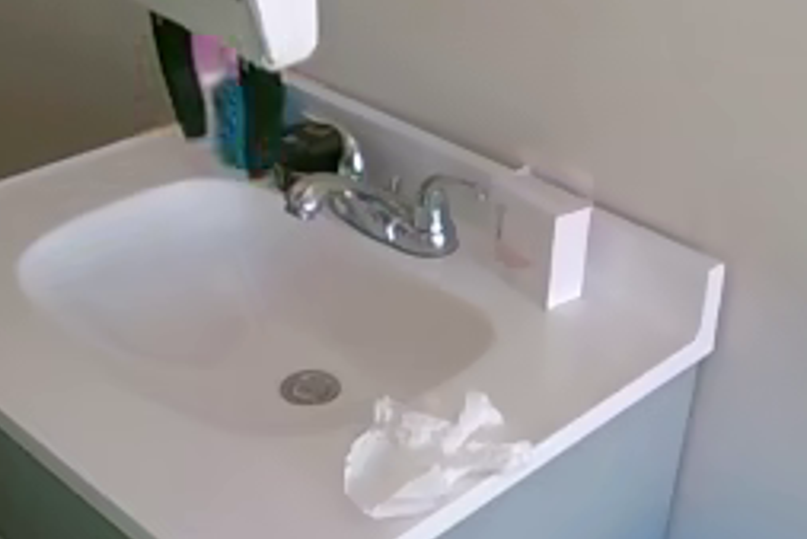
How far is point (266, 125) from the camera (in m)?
0.865
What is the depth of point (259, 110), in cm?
85.1
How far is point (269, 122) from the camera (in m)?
0.865
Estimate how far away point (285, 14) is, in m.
0.777
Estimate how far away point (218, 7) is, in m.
0.808
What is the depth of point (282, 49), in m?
0.786
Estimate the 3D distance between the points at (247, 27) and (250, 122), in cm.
7.7
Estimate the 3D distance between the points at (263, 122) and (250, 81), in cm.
3.8
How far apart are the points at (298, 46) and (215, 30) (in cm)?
6.7
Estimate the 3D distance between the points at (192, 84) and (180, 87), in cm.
1.1
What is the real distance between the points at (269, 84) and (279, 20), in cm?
7.3
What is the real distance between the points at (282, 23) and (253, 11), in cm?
1.9
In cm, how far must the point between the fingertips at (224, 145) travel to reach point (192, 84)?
5.2
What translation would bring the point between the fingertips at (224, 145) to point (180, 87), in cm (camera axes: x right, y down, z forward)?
-3.3, -4.2, 0.0
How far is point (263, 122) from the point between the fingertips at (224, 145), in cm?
6.4
